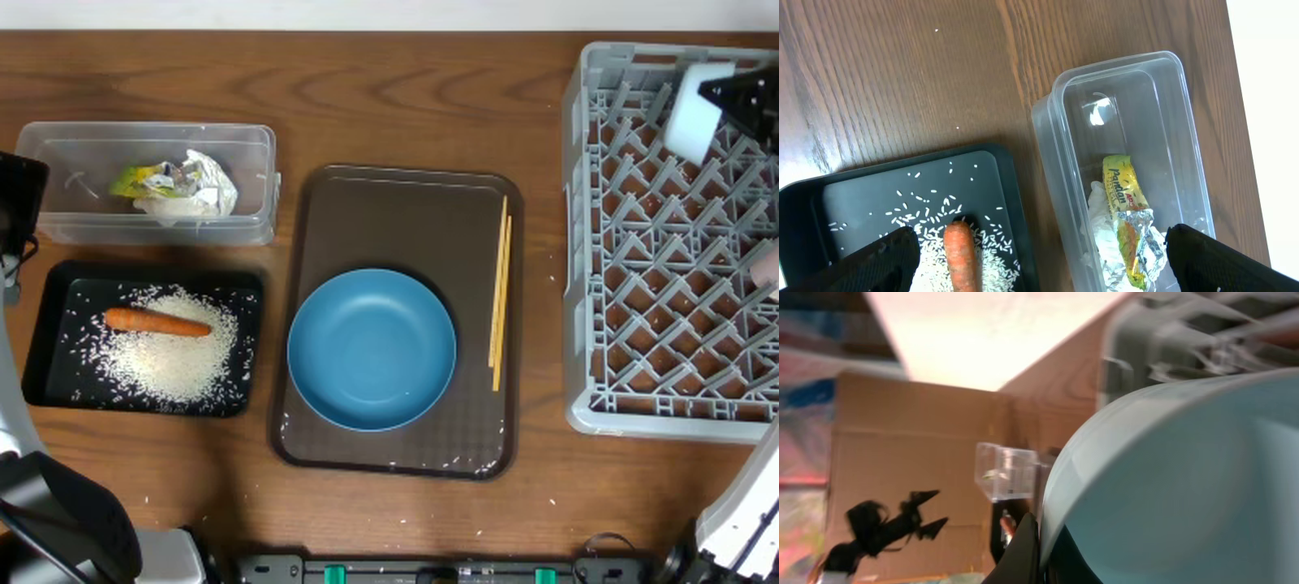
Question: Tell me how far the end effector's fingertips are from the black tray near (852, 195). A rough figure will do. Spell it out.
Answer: twenty-three centimetres

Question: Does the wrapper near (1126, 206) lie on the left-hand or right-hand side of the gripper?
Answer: right

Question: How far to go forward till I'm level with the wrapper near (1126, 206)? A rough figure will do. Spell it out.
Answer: seventeen centimetres

